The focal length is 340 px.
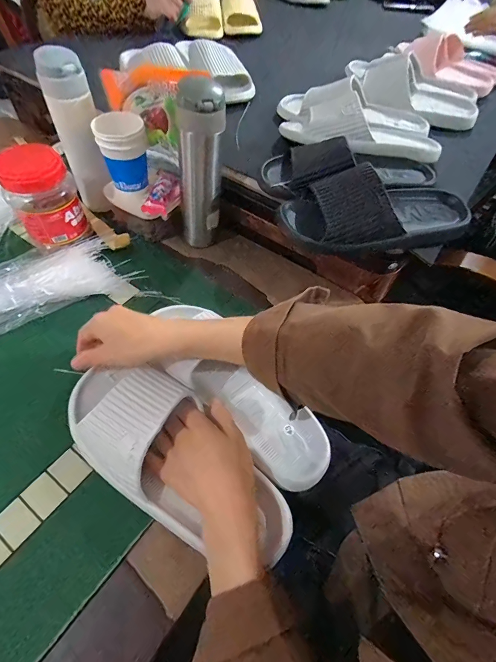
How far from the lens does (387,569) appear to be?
268 mm

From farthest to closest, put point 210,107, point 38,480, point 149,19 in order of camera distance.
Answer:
point 149,19 > point 210,107 > point 38,480

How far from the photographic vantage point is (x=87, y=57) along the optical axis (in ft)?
3.071

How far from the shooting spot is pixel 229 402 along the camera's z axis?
40.1 centimetres

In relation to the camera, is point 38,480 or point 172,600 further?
point 38,480

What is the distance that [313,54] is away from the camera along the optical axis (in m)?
1.191

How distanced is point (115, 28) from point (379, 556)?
1225mm

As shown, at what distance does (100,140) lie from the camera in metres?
0.494

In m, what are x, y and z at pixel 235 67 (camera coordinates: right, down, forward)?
(-0.025, -0.539, 0.697)

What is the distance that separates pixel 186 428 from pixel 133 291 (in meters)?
0.255

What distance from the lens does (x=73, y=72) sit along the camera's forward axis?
466 mm

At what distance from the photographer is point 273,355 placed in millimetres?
292

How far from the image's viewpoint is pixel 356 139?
0.541 metres

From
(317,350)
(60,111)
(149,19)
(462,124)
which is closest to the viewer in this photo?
(317,350)

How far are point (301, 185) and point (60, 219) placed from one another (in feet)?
1.172

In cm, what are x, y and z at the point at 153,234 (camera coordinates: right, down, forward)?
(-16.2, -16.5, 58.4)

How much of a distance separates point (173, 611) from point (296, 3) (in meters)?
1.586

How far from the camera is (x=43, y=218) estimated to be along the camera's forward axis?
49.8 cm

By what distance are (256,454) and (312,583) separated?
19.1cm

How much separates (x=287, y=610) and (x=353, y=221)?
16.05 inches

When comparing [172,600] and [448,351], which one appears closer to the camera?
[448,351]

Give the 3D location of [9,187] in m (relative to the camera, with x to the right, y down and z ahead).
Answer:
(-0.324, -0.195, 0.462)

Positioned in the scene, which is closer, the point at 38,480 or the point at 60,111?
the point at 38,480
